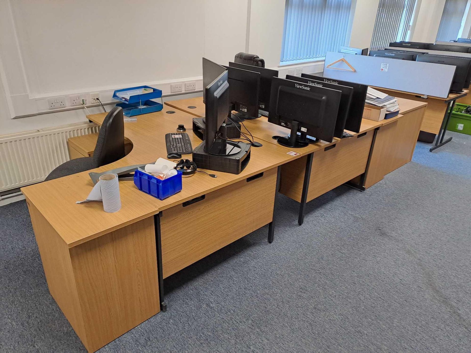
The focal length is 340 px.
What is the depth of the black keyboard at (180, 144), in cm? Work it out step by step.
Edges: (165, 143), (191, 143)
Physical size ≈ 17.6 cm
Size in pixels = 191 - 165 = 26 px
Distance = focal length * physical size / size in pixels = 340 * 17.6 / 26 = 230.2 cm
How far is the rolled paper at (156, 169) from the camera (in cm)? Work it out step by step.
Edges: (144, 168), (168, 169)
Physical size ≈ 12.1 cm
Size in pixels = sqrt((168 - 144)^2 + (169 - 168)^2) = 24 px
Distance = focal length * physical size / size in pixels = 340 * 12.1 / 24 = 171.4 cm
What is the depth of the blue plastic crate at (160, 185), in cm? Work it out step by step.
Edges: (134, 184), (182, 185)
Physical size ≈ 23.7 cm
Size in pixels = sqrt((182 - 134)^2 + (185 - 184)^2) = 48 px
Distance = focal length * physical size / size in pixels = 340 * 23.7 / 48 = 167.9 cm
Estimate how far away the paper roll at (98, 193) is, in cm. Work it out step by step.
Edges: (76, 202), (121, 202)
Physical size ≈ 20.3 cm
Size in pixels = 121 - 76 = 45 px
Distance = focal length * physical size / size in pixels = 340 * 20.3 / 45 = 153.4 cm
